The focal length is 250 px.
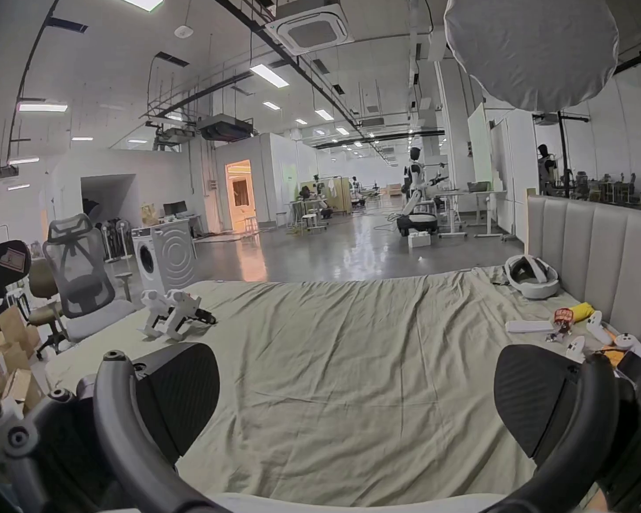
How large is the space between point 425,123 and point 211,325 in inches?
292.16

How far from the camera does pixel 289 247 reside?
4.77 metres

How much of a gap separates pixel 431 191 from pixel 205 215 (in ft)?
21.10

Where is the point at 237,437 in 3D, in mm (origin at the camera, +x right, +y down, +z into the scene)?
(-182, 376, 421)

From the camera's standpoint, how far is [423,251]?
3206mm

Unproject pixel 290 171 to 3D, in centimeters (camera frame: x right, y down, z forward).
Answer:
(-99.4, -266.0, 755.5)

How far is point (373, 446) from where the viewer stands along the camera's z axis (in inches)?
14.71

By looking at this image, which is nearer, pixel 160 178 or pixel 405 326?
pixel 405 326

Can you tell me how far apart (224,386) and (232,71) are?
7.29 metres

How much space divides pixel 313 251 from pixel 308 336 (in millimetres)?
3418

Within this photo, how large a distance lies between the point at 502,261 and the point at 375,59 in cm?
664.6

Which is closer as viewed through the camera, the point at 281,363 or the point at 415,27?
the point at 281,363

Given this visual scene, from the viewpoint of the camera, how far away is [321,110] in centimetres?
676.6

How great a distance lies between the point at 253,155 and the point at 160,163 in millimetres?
2919

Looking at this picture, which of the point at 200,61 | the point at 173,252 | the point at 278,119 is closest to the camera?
the point at 173,252

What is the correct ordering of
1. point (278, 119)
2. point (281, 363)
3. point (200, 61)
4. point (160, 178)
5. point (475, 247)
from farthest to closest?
point (278, 119) > point (160, 178) > point (200, 61) > point (475, 247) > point (281, 363)

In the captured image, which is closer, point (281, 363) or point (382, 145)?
point (281, 363)

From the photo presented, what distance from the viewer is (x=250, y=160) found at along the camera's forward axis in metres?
7.16

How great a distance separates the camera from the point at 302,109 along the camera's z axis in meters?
7.09

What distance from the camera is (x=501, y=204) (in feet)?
10.65

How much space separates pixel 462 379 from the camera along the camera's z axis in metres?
0.47

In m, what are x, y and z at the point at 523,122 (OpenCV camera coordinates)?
(2.215, -1.458, 1.852)

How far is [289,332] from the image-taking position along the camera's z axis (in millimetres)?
829
